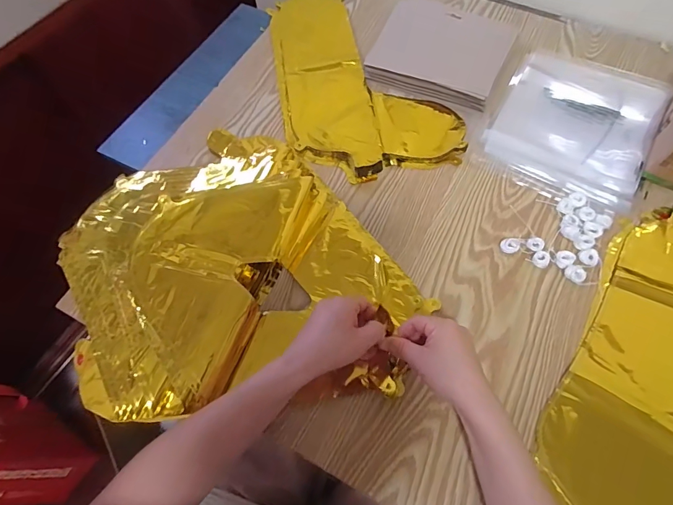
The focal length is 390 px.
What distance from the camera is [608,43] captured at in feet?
2.205

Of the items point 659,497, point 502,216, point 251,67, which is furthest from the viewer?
point 251,67

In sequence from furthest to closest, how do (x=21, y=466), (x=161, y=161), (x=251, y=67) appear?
(x=21, y=466) > (x=251, y=67) > (x=161, y=161)

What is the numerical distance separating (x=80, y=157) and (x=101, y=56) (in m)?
0.276

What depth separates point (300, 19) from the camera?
2.280ft

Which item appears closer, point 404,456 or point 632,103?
point 404,456

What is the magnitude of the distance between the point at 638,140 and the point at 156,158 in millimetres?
695

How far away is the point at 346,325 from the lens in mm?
390

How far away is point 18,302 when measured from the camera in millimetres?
1096

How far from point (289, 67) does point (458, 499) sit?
0.641 m

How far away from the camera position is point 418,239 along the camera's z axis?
510 mm

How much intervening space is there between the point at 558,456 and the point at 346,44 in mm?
650

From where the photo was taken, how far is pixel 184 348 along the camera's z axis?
16.96 inches

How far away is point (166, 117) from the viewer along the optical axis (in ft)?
2.132

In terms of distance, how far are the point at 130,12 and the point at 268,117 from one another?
2.401ft

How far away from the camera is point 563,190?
1.759ft

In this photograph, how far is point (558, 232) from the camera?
0.507 metres

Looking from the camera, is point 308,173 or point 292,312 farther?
point 308,173

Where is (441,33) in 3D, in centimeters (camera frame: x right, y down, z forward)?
(17.0, -35.4, 64.0)

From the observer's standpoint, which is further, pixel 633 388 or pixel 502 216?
pixel 502 216

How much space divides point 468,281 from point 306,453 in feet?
0.884

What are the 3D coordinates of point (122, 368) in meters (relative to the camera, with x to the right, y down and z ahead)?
(-0.233, 0.126, 0.431)

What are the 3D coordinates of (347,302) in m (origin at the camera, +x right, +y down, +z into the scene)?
(0.011, 0.050, 0.395)
